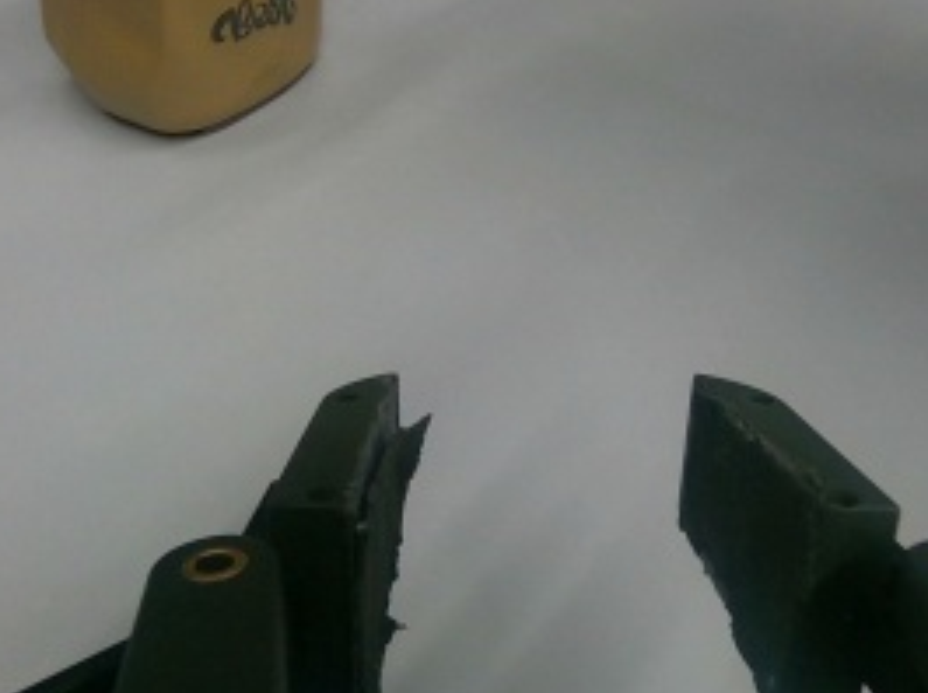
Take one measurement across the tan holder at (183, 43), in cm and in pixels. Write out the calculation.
Real size ~ 7.5 cm
Edges: (57, 50), (313, 50)
Size in pixels = 313 - 57 = 256 px
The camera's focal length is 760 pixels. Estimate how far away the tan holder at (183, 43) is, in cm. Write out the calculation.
Distance from the camera = focal length * real size / size in pixels = 760 * 7.5 / 256 = 22.3 cm
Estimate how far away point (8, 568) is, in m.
0.158
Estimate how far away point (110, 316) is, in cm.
19.6
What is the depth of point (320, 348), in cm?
19.8
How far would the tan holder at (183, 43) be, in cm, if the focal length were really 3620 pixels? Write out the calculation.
Distance from the camera = focal length * real size / size in pixels = 3620 * 7.5 / 256 = 106.1 cm
